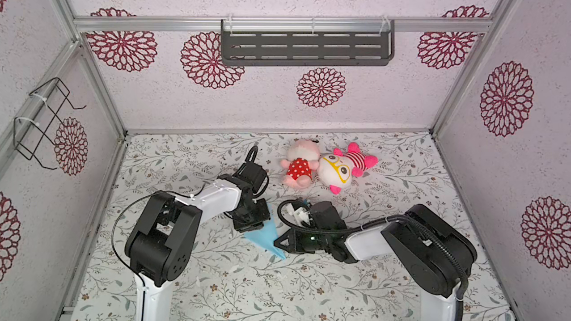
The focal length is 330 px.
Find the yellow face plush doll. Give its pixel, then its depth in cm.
(336, 169), 102.5 cm
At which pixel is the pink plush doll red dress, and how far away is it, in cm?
(303, 155), 108.2 cm
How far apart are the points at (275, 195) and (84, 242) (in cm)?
60.1
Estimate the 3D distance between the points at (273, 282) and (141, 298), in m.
0.392
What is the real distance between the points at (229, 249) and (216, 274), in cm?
8.0
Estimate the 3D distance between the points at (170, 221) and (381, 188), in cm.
73.5
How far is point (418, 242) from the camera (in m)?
0.538
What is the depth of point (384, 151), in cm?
118.4
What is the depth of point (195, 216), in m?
0.538
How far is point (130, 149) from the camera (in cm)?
119.4
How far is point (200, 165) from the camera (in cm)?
114.2
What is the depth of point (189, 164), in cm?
114.3
